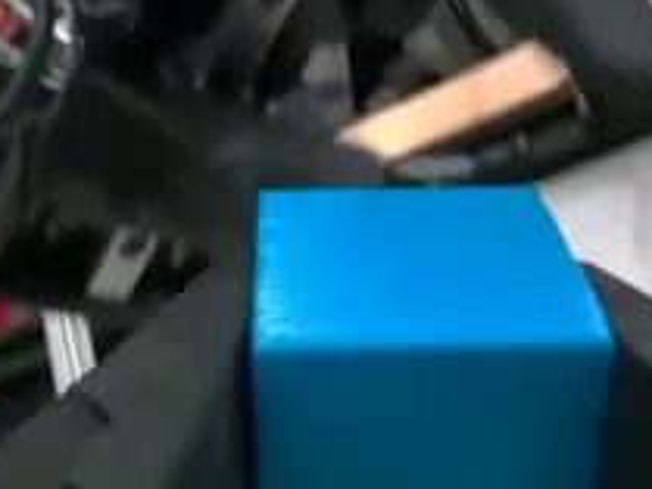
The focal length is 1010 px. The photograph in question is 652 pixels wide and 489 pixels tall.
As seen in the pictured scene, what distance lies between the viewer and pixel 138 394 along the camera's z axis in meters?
0.07

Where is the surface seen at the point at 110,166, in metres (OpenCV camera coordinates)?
(-0.036, -0.013, 0.171)

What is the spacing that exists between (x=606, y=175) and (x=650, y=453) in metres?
0.52

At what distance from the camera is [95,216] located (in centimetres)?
17.5

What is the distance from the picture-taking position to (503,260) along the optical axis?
9.7cm

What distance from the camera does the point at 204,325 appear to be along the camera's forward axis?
85 mm

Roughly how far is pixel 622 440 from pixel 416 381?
0.059ft

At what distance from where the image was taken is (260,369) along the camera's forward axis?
0.276 ft

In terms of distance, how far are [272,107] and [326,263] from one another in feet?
0.34

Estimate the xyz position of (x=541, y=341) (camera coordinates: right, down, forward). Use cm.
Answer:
(1.8, 0.8, 8.6)

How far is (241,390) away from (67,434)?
19mm

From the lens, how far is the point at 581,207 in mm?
566

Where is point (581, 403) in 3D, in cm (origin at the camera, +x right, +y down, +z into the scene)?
(2.2, 1.3, 8.9)

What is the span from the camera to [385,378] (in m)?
0.09

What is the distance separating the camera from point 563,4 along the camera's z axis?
113mm

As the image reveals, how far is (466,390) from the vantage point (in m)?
0.09
